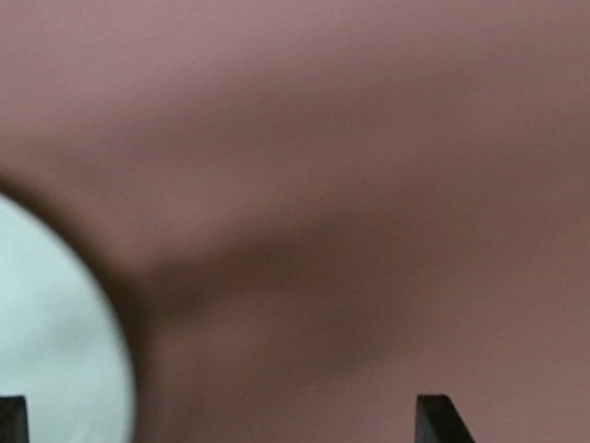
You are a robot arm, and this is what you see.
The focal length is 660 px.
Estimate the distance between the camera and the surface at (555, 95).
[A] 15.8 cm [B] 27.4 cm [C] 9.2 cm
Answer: B
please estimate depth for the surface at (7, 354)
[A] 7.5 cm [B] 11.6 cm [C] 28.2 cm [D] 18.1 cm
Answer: C
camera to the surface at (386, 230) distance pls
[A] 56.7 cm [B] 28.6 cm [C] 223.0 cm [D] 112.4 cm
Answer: B
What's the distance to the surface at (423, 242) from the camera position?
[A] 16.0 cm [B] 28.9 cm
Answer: B
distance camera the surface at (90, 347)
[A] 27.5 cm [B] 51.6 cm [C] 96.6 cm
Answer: A
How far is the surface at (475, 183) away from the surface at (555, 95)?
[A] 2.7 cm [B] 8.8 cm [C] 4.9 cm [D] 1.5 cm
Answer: C
